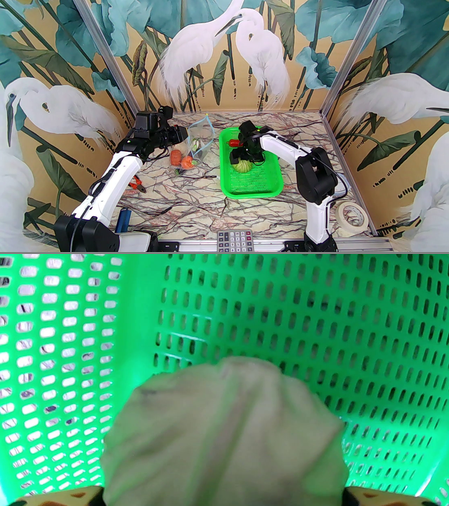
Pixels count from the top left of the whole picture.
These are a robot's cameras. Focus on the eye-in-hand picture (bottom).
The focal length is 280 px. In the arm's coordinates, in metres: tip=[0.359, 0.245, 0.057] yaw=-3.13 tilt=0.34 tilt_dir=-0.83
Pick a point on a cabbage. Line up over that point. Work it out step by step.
Cabbage: pixel (223, 457)
Spot straight below the gripper: (232, 486)
Offset right in the image ≈ -0.001 m
Offset up in the image ≈ 0.022 m
Image right, in the arm's axes = (cos(yaw), sin(yaw)) = (cos(-3.13), sin(-3.13)) = (-1.000, -0.012)
Image up, in the arm's axes = (-sin(yaw), cos(yaw)) = (0.012, -1.000)
Move = offset right × image right + offset up × image up = -0.001 × (-1.000, -0.012) + 0.022 × (0.012, -1.000) = (0.001, -0.022) m
New position = tip + move = (0.359, 0.245) + (0.001, -0.022) = (0.360, 0.223) m
Length of the move = √(0.001² + (-0.022)²) = 0.022 m
Already lined up (within 0.02 m)? 0.022 ≥ 0.02, so no
